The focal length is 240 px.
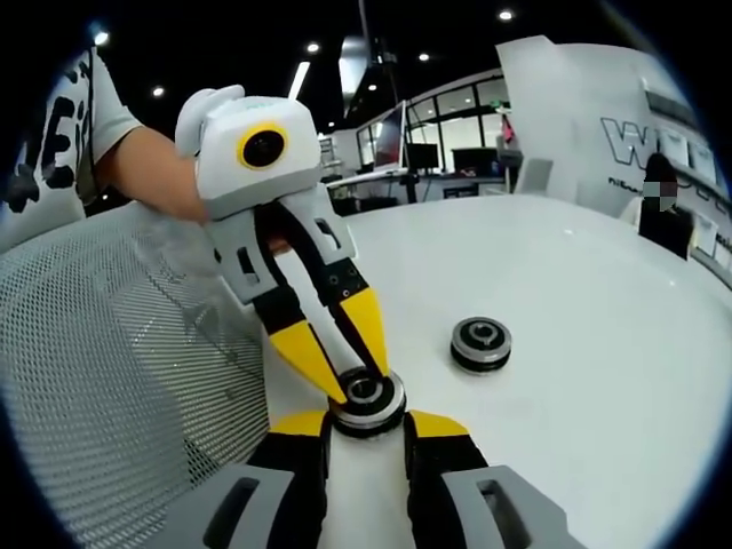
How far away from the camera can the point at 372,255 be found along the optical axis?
0.36 m

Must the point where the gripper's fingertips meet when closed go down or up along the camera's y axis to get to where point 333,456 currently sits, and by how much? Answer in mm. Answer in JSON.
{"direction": "down", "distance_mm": 25}

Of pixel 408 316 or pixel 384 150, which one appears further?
pixel 384 150

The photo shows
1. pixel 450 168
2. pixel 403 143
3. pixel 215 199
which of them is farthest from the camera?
pixel 450 168

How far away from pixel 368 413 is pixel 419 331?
0.09 metres

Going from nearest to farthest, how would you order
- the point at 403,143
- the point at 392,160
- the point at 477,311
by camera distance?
the point at 477,311
the point at 403,143
the point at 392,160

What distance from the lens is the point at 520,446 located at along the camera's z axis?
0.09 m

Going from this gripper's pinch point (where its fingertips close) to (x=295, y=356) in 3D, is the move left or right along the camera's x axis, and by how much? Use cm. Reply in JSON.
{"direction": "left", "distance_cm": 3.9}

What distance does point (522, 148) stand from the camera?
1.79 m

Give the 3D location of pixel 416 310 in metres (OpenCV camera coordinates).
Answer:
(0.044, 0.017, 0.217)

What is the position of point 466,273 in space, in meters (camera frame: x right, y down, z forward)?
(0.116, -0.021, 0.269)

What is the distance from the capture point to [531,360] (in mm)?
139

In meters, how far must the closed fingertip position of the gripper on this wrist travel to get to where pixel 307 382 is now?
0.06

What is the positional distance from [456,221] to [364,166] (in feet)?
15.58

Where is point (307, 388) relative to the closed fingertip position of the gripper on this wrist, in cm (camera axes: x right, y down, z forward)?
(-4.5, 0.3, 2.5)

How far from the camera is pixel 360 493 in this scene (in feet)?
0.28

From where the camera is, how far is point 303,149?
118 mm

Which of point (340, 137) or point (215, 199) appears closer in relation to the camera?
point (215, 199)

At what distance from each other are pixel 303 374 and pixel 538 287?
249mm

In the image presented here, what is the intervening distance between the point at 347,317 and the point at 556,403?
0.464 feet

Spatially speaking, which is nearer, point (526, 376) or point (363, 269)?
point (526, 376)

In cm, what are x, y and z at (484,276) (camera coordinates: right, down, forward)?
(13.5, -1.8, 25.9)

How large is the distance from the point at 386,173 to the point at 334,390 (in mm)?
704

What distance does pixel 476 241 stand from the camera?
14.33 inches

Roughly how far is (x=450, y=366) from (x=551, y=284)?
0.600ft

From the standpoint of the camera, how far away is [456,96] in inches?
104.54

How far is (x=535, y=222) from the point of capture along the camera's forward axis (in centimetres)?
46.5
